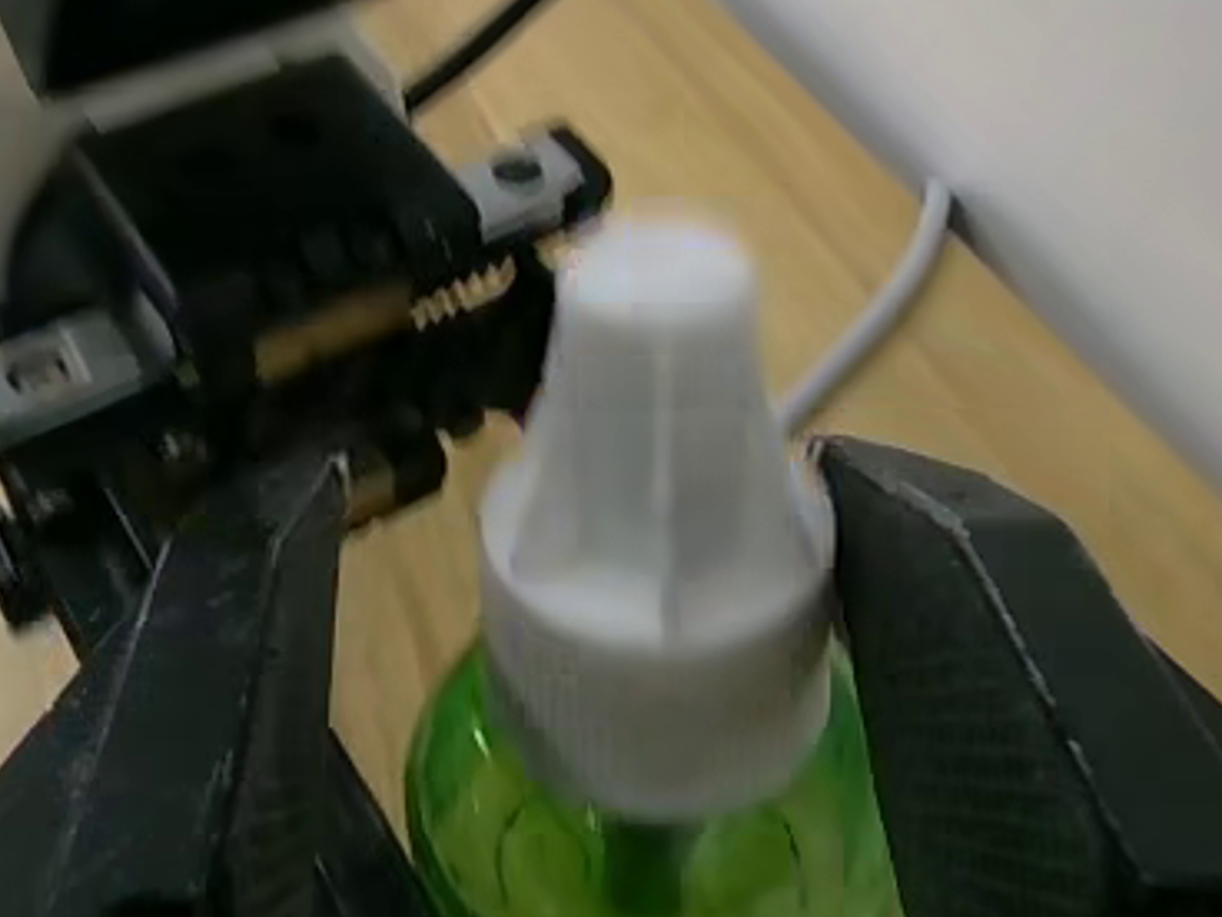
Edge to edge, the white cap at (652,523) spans 2.5 cm.
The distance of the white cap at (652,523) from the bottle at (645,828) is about 2.9 cm.
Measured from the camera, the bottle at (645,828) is 10.1 cm away.
